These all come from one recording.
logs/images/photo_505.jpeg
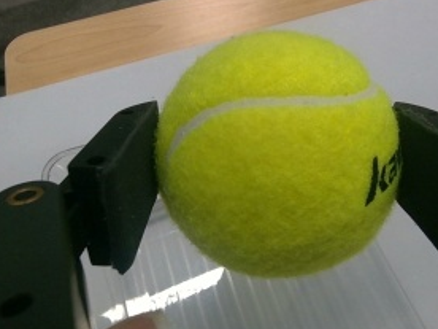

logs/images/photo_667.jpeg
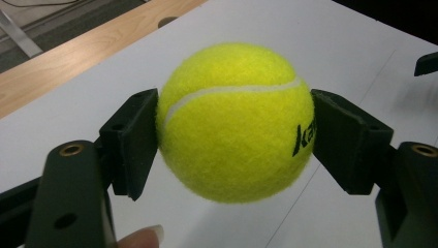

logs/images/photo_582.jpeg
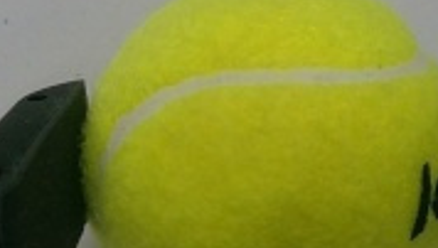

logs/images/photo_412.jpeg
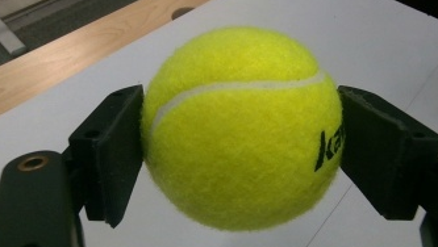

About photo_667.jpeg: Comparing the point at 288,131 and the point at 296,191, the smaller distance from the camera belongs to the point at 288,131.
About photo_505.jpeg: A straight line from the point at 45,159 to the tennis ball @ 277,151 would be two hundred thirty-three millimetres long.
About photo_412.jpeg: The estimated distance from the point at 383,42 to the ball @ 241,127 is four hundred fourteen millimetres.
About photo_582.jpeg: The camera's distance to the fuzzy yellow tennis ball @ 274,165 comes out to sixty-seven millimetres.
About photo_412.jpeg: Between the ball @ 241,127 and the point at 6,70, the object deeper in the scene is the point at 6,70.
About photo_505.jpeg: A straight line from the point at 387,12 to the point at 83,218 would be three hundred twenty-eight millimetres long.
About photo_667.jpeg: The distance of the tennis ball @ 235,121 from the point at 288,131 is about sixteen millimetres.
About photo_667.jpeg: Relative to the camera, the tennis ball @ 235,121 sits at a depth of sixty-one millimetres.
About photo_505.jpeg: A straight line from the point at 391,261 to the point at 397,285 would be fourteen millimetres long.
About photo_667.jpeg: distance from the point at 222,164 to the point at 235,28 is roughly three hundred forty-seven millimetres
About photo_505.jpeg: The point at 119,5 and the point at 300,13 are one thousand two hundred seventy millimetres apart.
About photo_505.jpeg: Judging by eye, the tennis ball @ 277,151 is sixty-one millimetres from the camera.
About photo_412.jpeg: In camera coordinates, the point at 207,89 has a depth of sixty-three millimetres.
